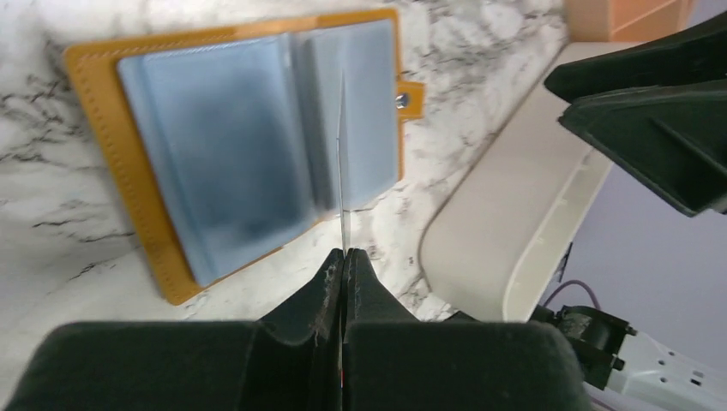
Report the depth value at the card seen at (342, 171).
around 192mm
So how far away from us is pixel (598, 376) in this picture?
around 414mm
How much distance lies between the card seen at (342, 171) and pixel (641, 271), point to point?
around 710mm
